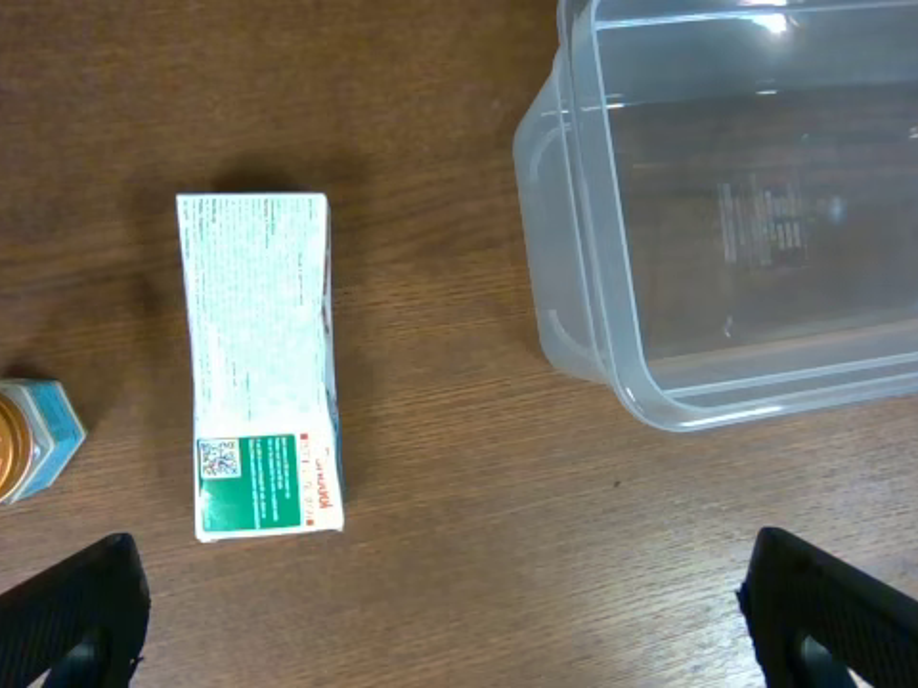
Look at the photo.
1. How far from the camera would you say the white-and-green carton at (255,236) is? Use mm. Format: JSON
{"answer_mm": 213}
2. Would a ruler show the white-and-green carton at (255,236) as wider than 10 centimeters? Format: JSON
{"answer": false}
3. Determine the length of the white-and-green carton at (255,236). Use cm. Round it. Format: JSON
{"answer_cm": 12}
